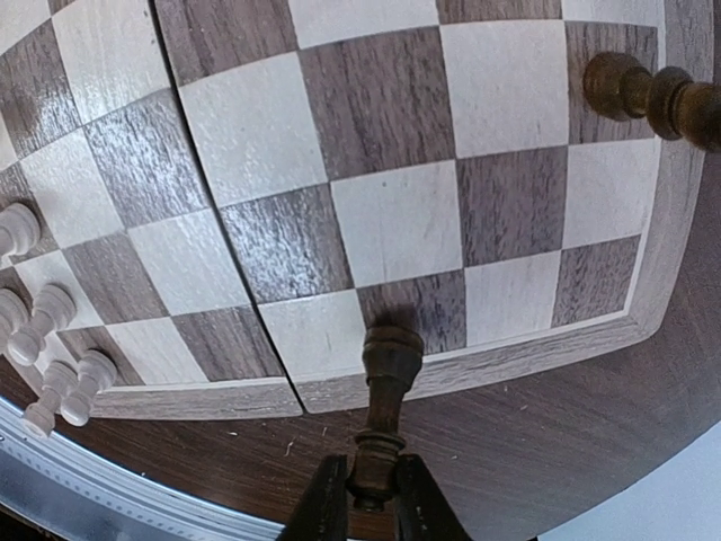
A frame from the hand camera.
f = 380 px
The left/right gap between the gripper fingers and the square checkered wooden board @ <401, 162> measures 0.6 cm to the right.
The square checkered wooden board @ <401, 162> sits 8.4 cm from the camera.
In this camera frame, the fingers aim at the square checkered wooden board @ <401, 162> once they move up.
